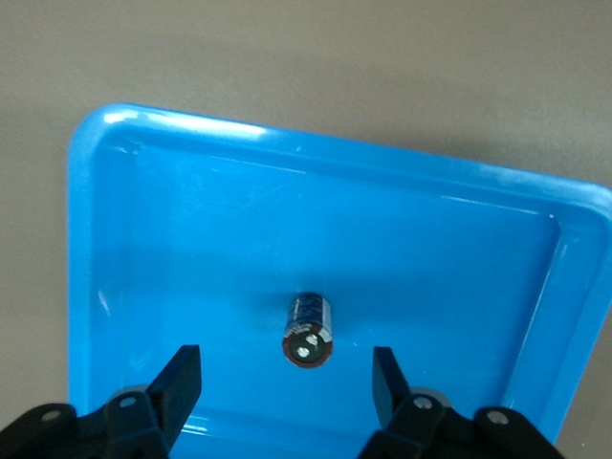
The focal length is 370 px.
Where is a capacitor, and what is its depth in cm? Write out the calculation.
Pixel: (308, 330)
Edges: (285, 330), (331, 330)
Apparent size = 331 − 285 = 46 px
Actual size ≈ 2.6 cm
Depth = focal length × actual size / apparent size = 370 × 2.6 / 46 = 20.9 cm
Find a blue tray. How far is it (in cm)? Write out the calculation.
Pixel: (192, 230)
Edges: (68, 268), (590, 354)
Apparent size = √((590 − 68)² + (354 − 268)²) = 529 px
Actual size ≈ 33.3 cm
Depth = focal length × actual size / apparent size = 370 × 33.3 / 529 = 23.3 cm
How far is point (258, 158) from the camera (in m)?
0.232
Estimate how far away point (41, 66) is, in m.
0.226
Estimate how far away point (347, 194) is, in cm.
23.9
